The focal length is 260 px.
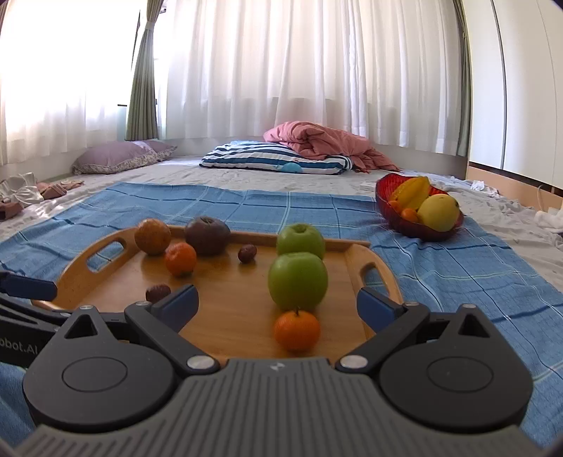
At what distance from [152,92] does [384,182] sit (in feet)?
5.483

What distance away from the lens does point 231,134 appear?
167.9cm

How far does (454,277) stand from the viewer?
0.316 meters

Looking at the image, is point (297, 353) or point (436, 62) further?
point (436, 62)

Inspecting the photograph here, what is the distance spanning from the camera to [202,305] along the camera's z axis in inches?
9.87

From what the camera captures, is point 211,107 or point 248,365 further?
point 211,107

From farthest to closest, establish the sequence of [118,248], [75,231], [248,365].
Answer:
[75,231] > [118,248] > [248,365]

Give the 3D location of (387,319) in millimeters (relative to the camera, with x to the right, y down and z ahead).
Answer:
(44, 39, 95)

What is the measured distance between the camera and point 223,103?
1630 mm

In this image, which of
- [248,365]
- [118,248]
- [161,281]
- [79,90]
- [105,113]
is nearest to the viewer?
[248,365]

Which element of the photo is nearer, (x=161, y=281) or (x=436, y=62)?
(x=161, y=281)

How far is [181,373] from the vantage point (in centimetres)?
5.4

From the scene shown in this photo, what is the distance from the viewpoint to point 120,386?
1.63 inches

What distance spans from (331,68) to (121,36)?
1529 mm

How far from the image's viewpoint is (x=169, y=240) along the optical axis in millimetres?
346

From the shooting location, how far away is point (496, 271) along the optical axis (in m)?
0.314

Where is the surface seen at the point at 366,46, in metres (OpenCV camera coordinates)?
(0.590, -1.189, 1.395)

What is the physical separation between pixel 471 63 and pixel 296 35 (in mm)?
1212

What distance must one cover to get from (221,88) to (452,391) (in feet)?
6.142

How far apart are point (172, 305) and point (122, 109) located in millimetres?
1919

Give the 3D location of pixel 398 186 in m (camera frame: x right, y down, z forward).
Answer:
(0.289, -0.090, 0.585)

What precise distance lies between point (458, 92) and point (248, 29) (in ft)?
5.085

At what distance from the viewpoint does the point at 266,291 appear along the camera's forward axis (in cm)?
28.2
